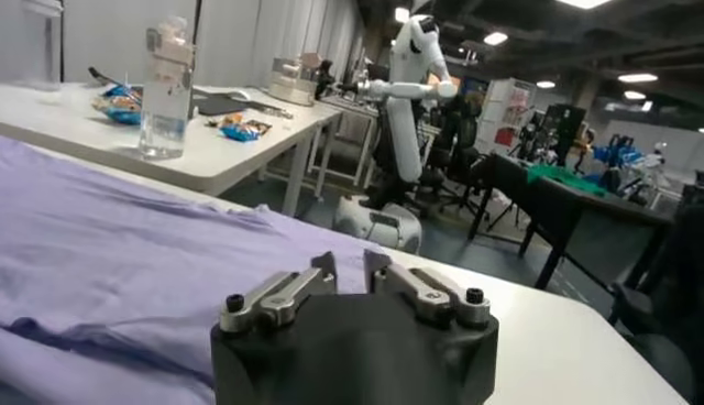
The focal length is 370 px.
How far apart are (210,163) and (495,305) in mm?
508

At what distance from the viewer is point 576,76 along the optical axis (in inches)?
260.19

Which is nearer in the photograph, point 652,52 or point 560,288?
point 560,288

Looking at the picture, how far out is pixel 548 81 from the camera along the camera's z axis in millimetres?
6748

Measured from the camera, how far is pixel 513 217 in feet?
13.40

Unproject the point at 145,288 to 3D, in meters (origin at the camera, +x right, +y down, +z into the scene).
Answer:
(-0.171, 0.067, 0.295)

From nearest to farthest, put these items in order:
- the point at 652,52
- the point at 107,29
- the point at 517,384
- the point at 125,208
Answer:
1. the point at 517,384
2. the point at 125,208
3. the point at 107,29
4. the point at 652,52

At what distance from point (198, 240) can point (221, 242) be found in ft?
0.08

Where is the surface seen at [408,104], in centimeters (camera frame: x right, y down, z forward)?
(29.6, -57.5, 204.4)

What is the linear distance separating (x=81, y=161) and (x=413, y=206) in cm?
314.2

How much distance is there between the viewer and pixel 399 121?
6.750 ft

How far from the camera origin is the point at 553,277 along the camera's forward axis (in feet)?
8.99

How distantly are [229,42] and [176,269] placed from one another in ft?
11.65

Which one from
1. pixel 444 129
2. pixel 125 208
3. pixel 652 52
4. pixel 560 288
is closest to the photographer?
pixel 125 208

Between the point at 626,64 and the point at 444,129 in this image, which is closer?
the point at 444,129

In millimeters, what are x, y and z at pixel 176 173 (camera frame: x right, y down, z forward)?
(-277, -51, 561)

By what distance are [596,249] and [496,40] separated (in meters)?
5.88

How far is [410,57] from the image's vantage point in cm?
197.6

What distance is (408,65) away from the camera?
78.59 inches

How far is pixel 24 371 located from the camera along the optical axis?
204 mm

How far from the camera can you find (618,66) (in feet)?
20.78

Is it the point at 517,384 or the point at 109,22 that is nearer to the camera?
the point at 517,384

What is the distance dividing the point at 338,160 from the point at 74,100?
3.65 m
